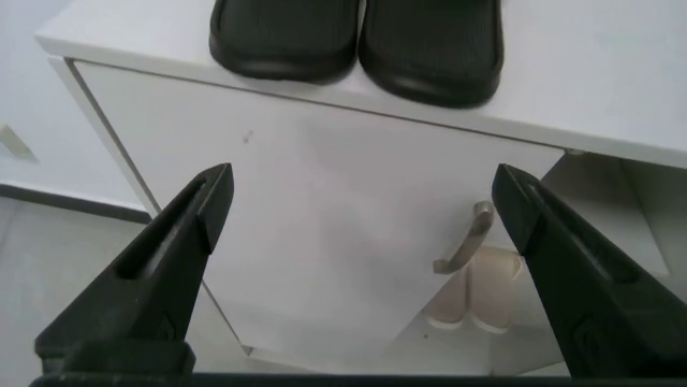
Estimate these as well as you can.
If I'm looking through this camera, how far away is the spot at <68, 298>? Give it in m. Maybe 0.775 m.
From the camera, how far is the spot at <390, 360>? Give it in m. About 0.639 m.
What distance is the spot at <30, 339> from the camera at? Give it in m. Looks like 0.731 m.
